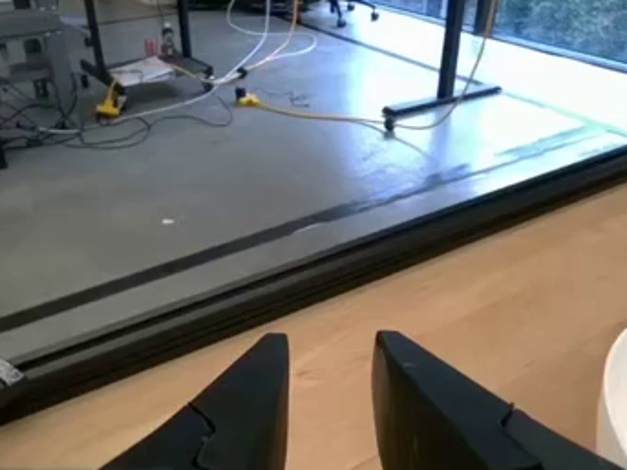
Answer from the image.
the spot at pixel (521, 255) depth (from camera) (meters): 0.37
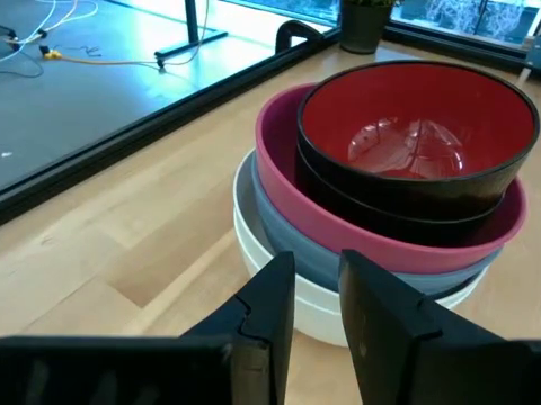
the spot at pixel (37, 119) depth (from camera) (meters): 1.93
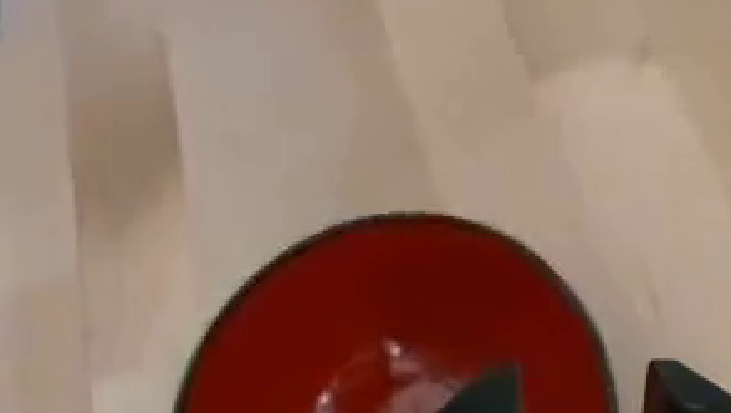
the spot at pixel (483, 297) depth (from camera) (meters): 0.21
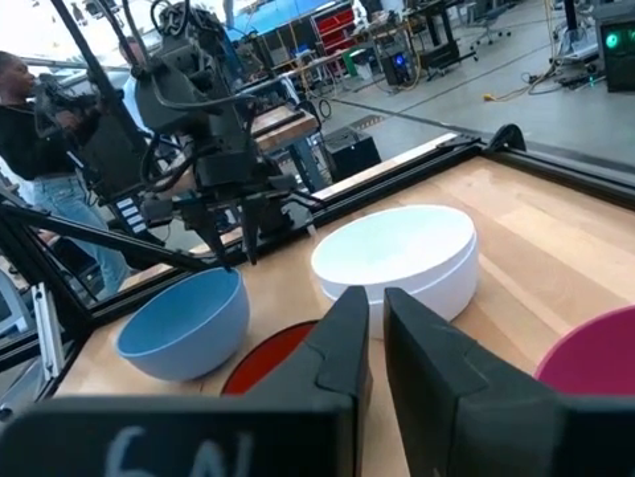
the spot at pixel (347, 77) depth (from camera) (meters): 5.11
